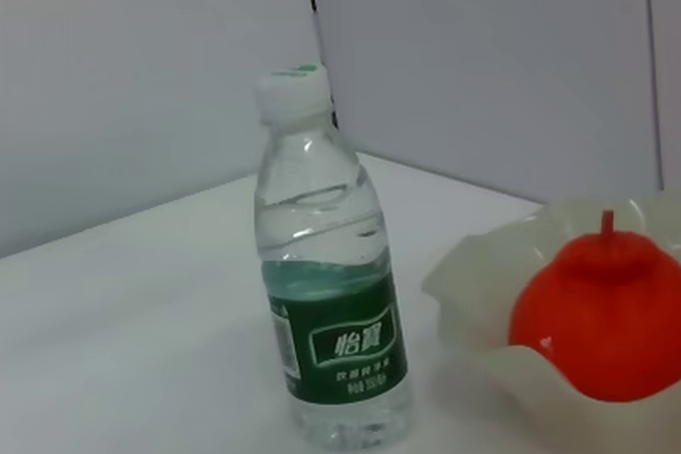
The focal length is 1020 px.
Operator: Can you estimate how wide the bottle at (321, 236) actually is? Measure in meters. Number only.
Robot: 0.058
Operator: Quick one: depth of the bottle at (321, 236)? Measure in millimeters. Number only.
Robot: 456
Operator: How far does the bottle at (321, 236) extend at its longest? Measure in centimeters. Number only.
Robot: 18.2
